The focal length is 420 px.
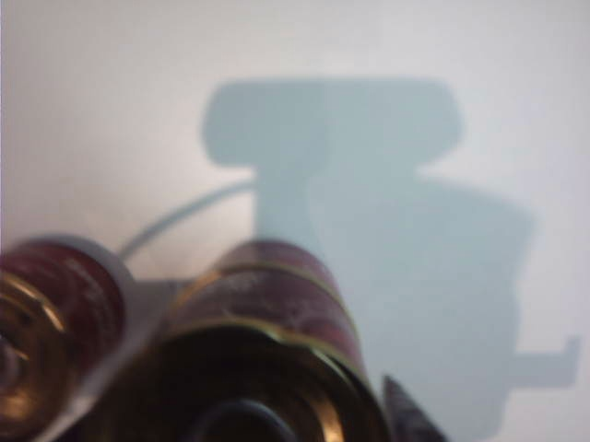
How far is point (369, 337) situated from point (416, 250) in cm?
3.6

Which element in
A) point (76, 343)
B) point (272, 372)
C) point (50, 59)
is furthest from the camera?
point (50, 59)

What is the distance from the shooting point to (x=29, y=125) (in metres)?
0.138

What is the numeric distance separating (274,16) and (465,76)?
6.5 centimetres

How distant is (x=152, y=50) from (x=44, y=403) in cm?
10.8

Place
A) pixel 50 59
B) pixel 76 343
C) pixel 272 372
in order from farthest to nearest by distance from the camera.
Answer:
pixel 50 59 → pixel 76 343 → pixel 272 372

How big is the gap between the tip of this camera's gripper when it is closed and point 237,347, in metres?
0.023

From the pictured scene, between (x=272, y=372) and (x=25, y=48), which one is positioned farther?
(x=25, y=48)

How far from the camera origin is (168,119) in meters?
0.139

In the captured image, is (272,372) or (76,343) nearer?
(272,372)

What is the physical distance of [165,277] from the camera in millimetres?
146

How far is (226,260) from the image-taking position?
5.47 inches

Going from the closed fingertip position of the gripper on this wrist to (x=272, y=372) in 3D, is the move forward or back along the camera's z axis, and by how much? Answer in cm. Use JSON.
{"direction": "back", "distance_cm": 1.7}

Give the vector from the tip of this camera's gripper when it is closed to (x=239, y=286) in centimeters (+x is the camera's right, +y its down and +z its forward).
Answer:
(-0.6, -2.1, 0.4)

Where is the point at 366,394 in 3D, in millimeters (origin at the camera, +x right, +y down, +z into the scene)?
(12, 33, 79)

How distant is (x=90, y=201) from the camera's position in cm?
14.2

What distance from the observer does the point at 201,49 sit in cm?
13.6

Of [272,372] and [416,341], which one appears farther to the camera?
[416,341]

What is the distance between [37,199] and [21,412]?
2.64 inches

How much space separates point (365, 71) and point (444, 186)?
0.047 metres

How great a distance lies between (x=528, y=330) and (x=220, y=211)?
11.8 cm

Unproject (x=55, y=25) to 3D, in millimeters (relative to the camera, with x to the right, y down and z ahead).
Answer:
(-78, -62, 134)

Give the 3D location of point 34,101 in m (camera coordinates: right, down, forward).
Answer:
(-0.086, -0.038, 0.137)

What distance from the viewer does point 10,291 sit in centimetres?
10.9

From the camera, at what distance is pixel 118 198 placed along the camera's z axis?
0.466ft

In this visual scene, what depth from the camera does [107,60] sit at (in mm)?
135

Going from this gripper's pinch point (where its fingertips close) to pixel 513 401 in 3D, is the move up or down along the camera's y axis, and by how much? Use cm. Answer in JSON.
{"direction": "down", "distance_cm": 3.0}
